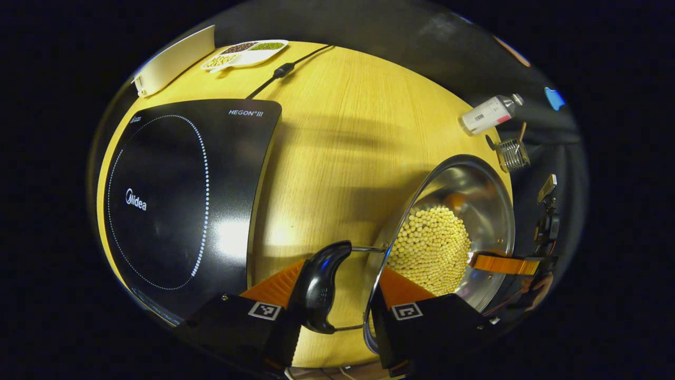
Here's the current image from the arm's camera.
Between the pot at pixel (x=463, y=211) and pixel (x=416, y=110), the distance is 0.20 m.
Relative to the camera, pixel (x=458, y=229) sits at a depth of 0.19 m.
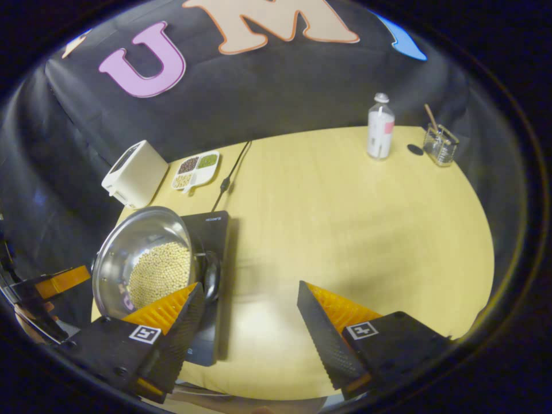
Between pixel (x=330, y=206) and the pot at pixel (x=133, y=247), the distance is 0.41 m.
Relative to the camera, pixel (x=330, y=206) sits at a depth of 0.36 m.
